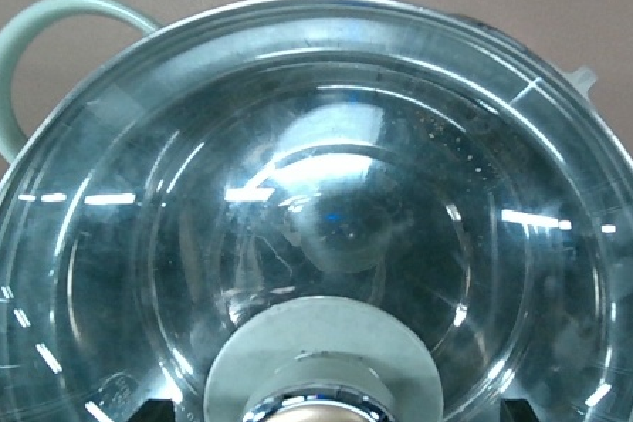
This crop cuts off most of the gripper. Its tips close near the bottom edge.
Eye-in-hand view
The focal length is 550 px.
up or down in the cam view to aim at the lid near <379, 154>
The answer is up.

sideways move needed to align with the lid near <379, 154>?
12 mm to the right to line up with the lid near <379, 154>.

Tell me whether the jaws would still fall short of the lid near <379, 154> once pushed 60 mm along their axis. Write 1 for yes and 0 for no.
0

